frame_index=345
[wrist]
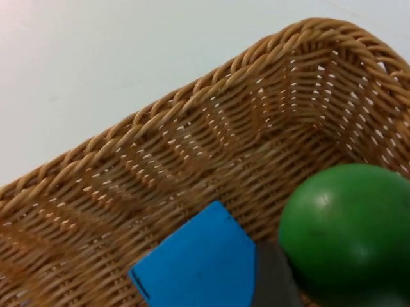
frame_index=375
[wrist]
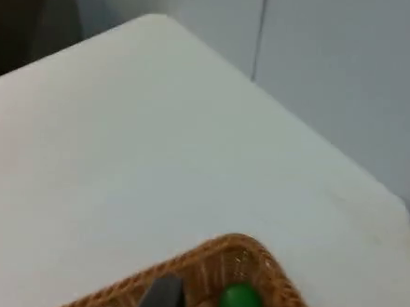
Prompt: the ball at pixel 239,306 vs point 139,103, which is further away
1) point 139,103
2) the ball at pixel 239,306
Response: 1

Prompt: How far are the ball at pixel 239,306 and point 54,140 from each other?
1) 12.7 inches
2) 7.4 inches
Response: 1

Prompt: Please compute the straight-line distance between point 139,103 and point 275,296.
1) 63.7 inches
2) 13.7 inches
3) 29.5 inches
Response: 2

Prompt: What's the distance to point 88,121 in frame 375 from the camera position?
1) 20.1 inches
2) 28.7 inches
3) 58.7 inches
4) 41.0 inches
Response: 2

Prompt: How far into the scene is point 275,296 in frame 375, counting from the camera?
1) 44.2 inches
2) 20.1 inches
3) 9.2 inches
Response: 2

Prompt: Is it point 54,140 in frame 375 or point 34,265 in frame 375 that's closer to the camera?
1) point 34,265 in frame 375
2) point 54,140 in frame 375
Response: 1

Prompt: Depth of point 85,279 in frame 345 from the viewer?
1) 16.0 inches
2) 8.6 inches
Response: 2

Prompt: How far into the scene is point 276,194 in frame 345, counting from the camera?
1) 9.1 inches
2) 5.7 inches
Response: 1

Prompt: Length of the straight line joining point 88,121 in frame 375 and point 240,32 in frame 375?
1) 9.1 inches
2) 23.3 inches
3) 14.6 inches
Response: 1

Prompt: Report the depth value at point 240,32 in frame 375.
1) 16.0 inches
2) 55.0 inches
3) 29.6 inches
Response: 3

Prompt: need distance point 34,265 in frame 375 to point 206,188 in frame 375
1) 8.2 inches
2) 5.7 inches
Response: 1

